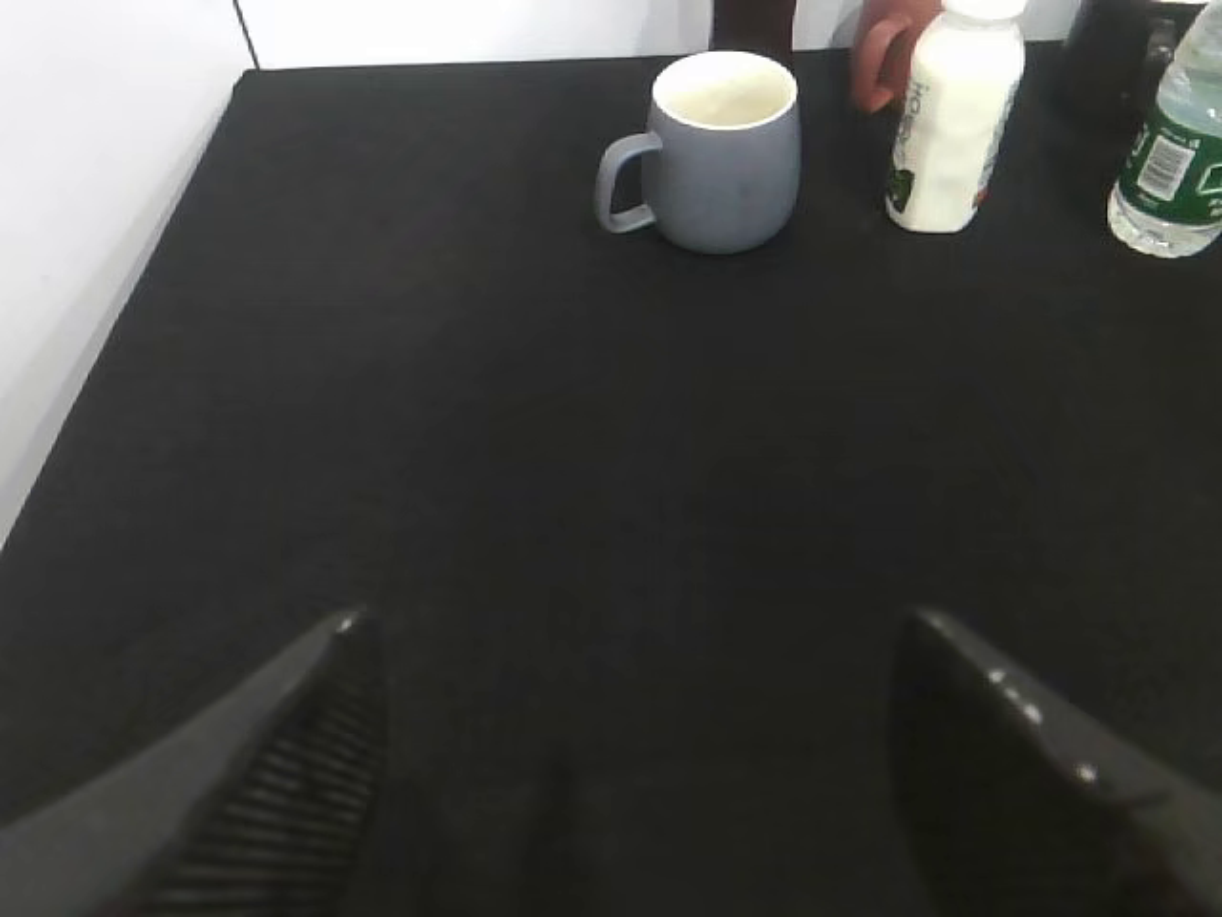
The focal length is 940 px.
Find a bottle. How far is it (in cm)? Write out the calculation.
Position in the image: (969, 56)
Endpoints: (905, 102), (1002, 122)
Size in the image = sqrt((1002 - 905)**2 + (122 - 102)**2) = 99 px
Actual size ~ 5.0 cm
Depth = focal length * actual size / size in the image = 940 * 5.0 / 99 = 47.5 cm
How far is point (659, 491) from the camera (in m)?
0.425
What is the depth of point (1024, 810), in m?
0.083
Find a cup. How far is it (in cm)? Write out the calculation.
Position in the image: (718, 148)
Endpoints: (683, 244), (727, 52)
Size in the image = sqrt((727 - 683)**2 + (244 - 52)**2) = 197 px
Actual size ~ 10.8 cm
Depth = focal length * actual size / size in the image = 940 * 10.8 / 197 = 51.5 cm
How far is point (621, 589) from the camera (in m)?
0.392
